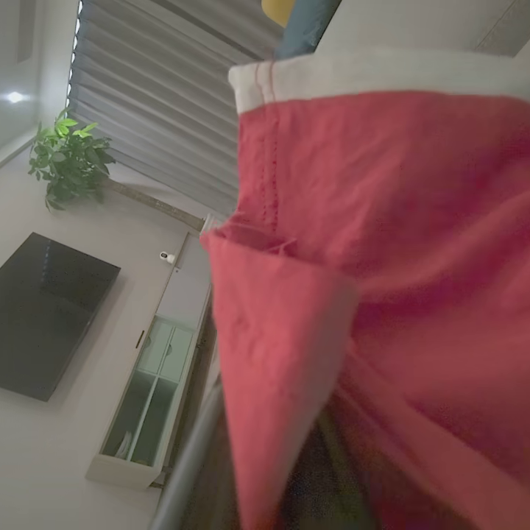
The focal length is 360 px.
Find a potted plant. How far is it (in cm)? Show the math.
Pixel: (69, 159)
Edges: (56, 209), (81, 127)
Size in pixels = √((81 - 56)² + (209 - 127)²) = 86 px
True size ≈ 76.3 cm
Depth = focal length × true size / size in pixels = 360 × 76.3 / 86 = 319.4 cm
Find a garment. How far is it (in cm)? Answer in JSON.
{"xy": [472, 249], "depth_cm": 11.6}
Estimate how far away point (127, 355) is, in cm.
261.6
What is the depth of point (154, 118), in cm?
366.1
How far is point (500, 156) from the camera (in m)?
0.12
